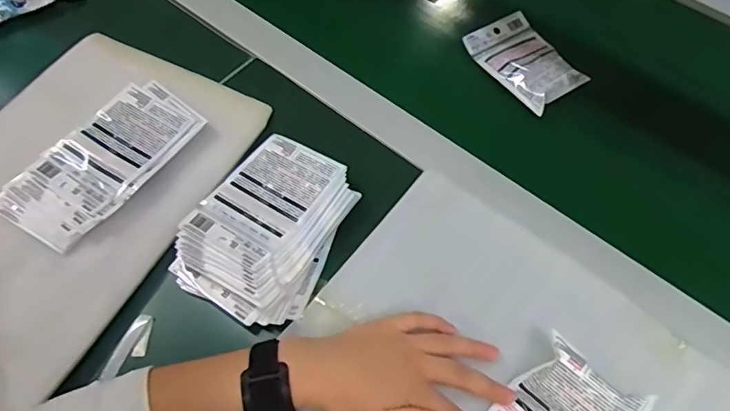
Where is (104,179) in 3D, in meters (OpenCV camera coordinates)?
(-0.255, -0.026, 0.514)

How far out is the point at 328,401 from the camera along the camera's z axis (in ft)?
1.27

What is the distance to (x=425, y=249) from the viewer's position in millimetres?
500

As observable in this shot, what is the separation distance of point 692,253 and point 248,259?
2.166ft

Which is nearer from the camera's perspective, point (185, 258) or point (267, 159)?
point (185, 258)

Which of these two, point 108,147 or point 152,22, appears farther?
point 152,22

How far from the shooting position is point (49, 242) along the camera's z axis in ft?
1.61

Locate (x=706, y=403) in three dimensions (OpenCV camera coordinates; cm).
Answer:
(27.2, 15.7, 39.7)

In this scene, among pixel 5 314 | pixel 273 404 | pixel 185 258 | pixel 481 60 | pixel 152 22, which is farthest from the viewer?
pixel 152 22

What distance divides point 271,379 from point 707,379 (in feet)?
1.13

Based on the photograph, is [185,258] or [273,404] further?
[185,258]

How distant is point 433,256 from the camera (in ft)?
1.64

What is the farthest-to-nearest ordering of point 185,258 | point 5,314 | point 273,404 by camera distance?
point 5,314 → point 185,258 → point 273,404

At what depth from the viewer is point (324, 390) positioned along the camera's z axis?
38.9 centimetres

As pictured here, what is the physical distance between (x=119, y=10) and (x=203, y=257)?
0.43 meters

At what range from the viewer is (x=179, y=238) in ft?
1.57

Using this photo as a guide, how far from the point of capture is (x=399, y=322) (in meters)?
0.43

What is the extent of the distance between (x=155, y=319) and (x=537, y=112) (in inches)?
17.73

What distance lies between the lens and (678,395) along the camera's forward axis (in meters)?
0.41

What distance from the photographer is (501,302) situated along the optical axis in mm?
476

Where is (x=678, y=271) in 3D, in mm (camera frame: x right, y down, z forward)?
(475, 99, 753)

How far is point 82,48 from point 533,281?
55.9cm

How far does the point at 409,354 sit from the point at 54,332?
38.1cm
